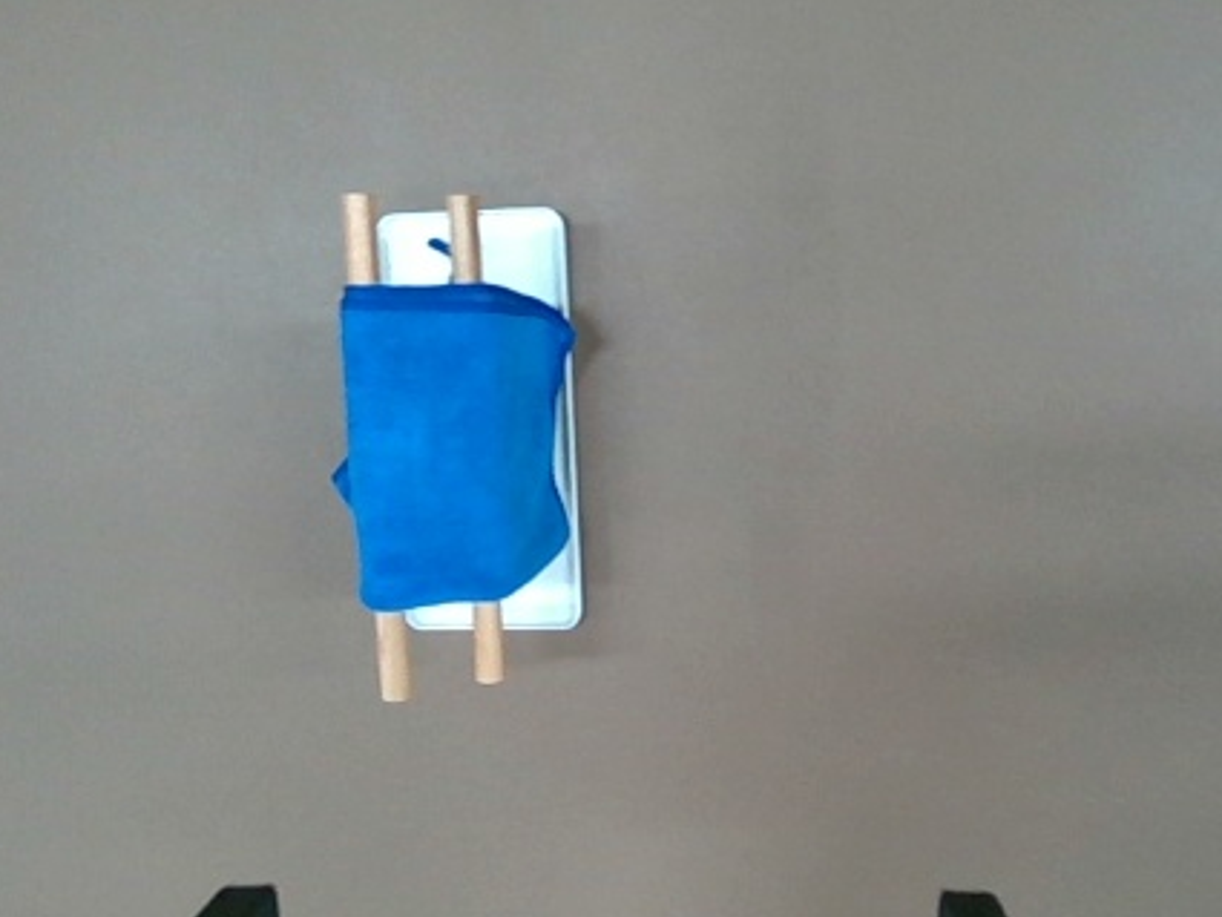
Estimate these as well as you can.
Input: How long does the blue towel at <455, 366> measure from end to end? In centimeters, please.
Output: 15.1 centimeters
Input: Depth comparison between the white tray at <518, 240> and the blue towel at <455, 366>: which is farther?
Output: the white tray
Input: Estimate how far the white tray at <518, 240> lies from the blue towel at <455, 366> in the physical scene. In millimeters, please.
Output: 129 millimeters
